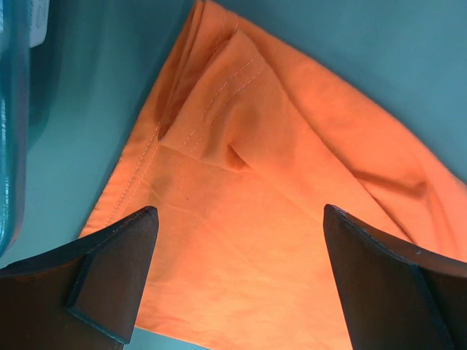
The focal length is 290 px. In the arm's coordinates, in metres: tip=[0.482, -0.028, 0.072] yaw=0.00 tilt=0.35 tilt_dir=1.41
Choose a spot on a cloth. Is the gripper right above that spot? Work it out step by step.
Cloth: at (250, 138)
Going straight down, the gripper lands at: (235, 169)
Offset right in the image: about 0.009 m
Offset up in the image: about 0.026 m
Image right, in the arm's axes = (cos(yaw), sin(yaw)) = (cos(0.00), sin(0.00)) = (1.000, 0.000)
Image up, in the arm's axes = (-sin(yaw), cos(yaw)) = (0.000, 1.000)
Move = offset right * image right + offset up * image up = 0.009 * (1.000, 0.000) + 0.026 * (0.000, 1.000) = (0.009, 0.026) m
New position = tip + move = (0.482, -0.028) + (0.009, 0.026) = (0.491, -0.002) m
Distance to move = sqrt(0.009^2 + 0.026^2) = 0.028 m
Lined up (within 0.02 m)? 0.028 >= 0.02, so no
